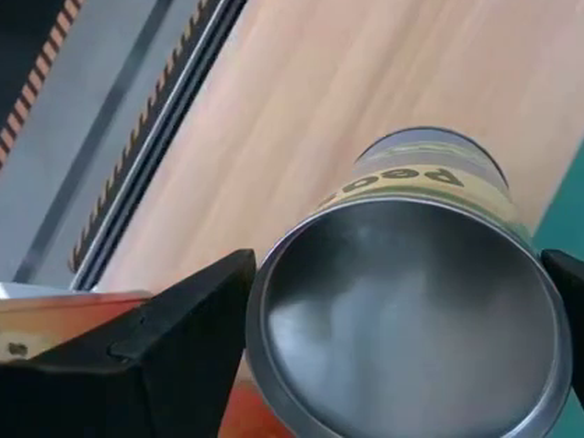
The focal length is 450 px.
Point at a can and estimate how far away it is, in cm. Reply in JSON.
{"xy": [410, 327], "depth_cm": 10.3}
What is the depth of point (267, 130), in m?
0.241
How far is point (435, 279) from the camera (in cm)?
10.0
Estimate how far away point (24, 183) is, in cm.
167.9
